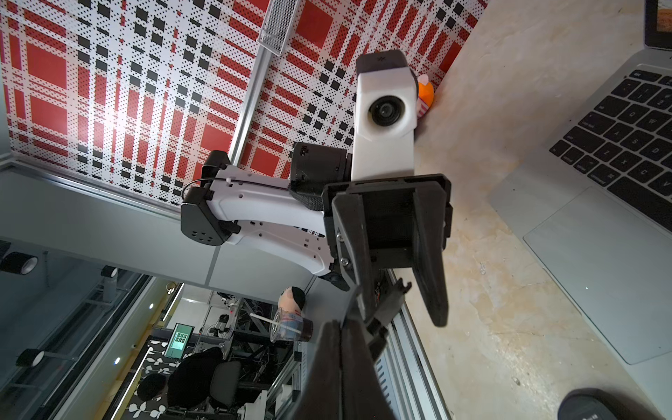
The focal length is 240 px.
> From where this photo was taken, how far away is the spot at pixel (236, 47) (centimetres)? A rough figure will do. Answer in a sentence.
The camera is separated from the spot at pixel (236, 47) by 55 centimetres.
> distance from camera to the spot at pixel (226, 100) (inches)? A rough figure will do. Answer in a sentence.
The estimated depth of the spot at pixel (226, 100) from the camera is 24 inches.
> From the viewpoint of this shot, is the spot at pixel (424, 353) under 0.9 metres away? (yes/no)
Yes.
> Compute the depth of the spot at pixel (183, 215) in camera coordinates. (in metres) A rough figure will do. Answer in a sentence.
From the lens, the spot at pixel (183, 215) is about 0.32 metres away.
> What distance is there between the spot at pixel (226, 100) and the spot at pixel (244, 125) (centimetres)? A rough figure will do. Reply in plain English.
Straight-line distance, the spot at pixel (226, 100) to the spot at pixel (244, 125): 7 centimetres.
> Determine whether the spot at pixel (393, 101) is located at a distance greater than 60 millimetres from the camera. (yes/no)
Yes.
